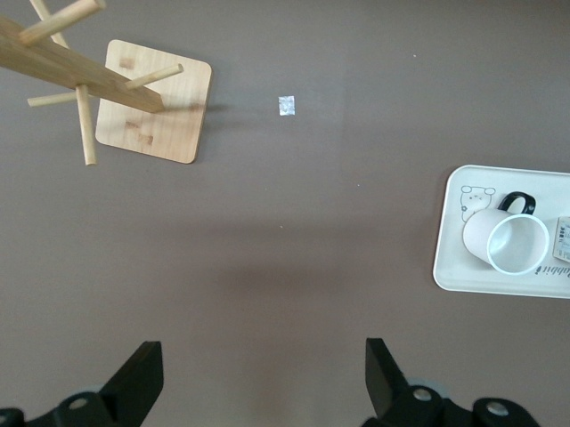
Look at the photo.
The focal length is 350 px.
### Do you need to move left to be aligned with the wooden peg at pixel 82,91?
yes

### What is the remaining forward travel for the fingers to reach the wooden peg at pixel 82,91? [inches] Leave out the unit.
7.3

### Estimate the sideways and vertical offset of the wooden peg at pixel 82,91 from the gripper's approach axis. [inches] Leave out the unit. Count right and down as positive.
[-7.5, -6.7]

